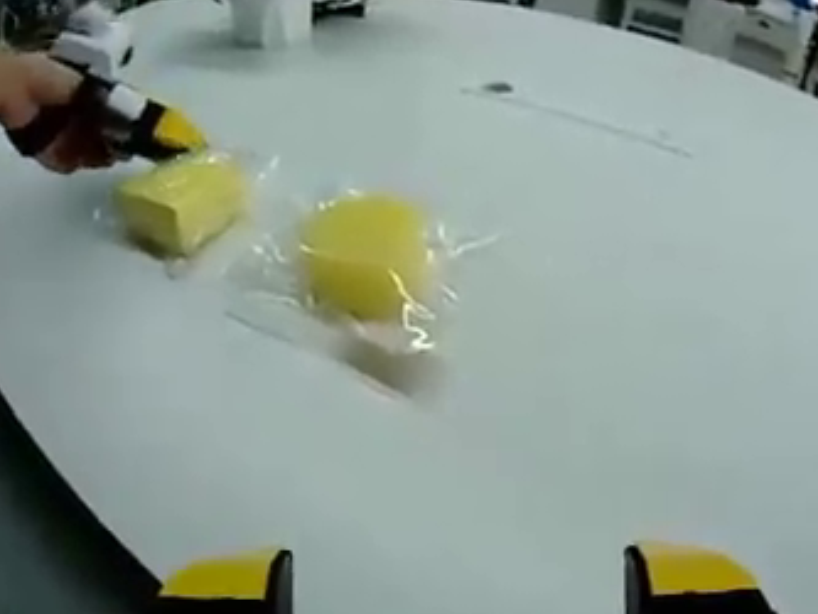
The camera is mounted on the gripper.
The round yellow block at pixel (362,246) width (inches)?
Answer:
I'd estimate 3 inches.
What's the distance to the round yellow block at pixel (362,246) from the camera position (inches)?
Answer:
Around 12 inches.
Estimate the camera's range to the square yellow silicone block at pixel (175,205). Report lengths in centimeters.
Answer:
32 centimeters.
